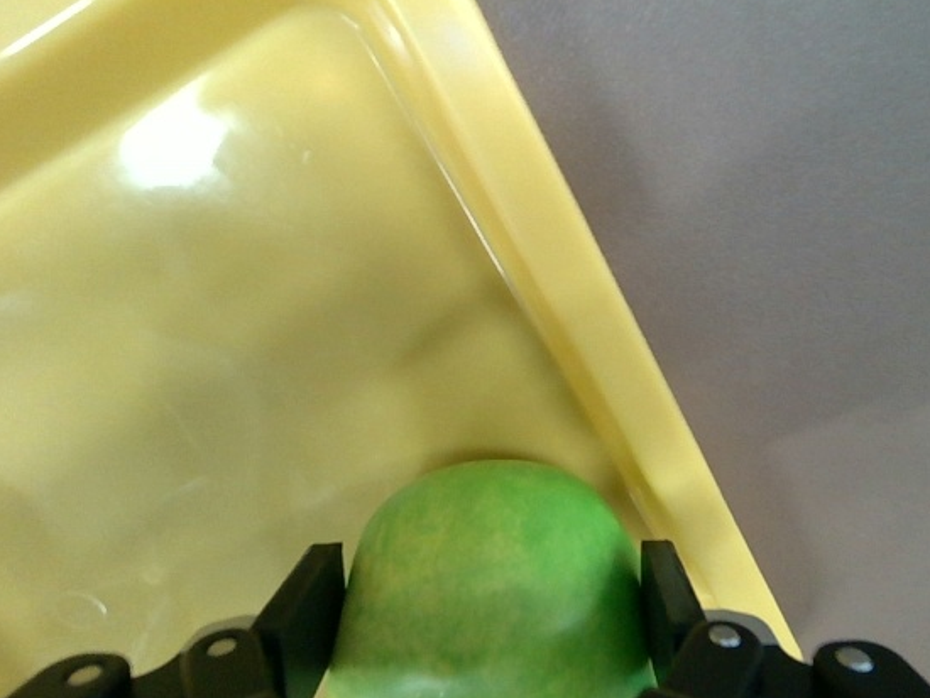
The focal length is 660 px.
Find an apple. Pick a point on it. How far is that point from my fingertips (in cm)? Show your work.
Where the fingertips would meet: pixel (491, 565), depth ≈ 16.4 cm
Apple: pixel (491, 612), depth ≈ 12.4 cm
Forward = object depth - fingertip depth = 12.4 - 16.4 = -4.0 cm
Right of the fingertips ≈ 0.3 cm
Down from the fingertips ≈ -0.6 cm
Total distance = √(forward² + right² + down²) = √((-4.0)² + 0.3² + (-0.6)²) = 4.1 cm
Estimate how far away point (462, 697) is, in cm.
11.9
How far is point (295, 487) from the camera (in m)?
0.188
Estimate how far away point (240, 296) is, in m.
0.162
